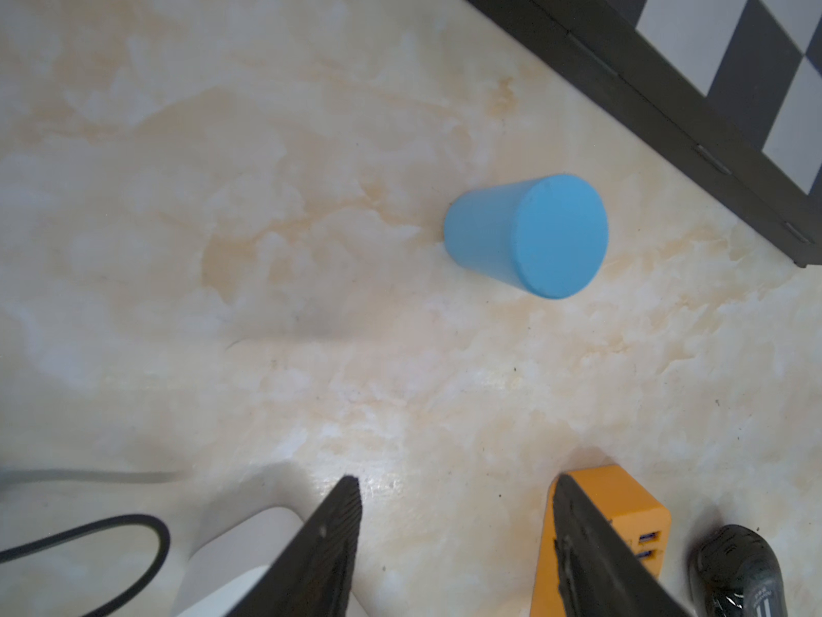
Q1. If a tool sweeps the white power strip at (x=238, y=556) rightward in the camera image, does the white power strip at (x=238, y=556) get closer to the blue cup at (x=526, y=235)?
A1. yes

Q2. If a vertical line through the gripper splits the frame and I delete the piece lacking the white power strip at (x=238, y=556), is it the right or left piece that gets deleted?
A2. right

